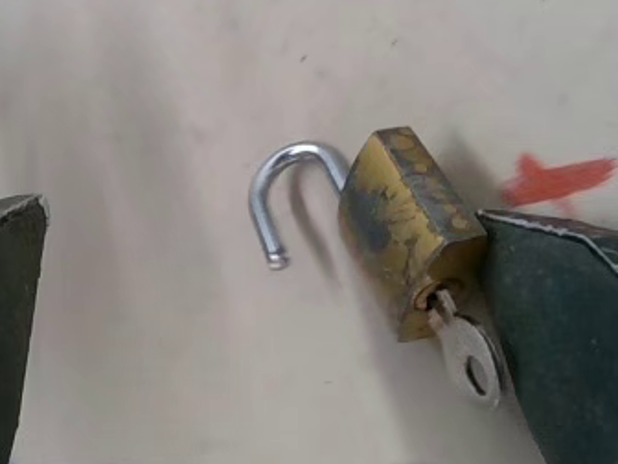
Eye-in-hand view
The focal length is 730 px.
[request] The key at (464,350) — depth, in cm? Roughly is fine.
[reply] I'd say 10 cm.
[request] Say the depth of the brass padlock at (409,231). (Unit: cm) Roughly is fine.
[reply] The camera is 10 cm from the brass padlock at (409,231).
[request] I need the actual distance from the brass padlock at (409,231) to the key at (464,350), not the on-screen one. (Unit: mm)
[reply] About 17 mm.
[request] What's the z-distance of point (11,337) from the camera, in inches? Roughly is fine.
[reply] I'd estimate 3 in.
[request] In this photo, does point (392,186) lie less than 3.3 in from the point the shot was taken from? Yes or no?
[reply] No.
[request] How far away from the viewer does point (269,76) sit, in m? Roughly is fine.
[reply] The camera is 0.15 m from point (269,76).
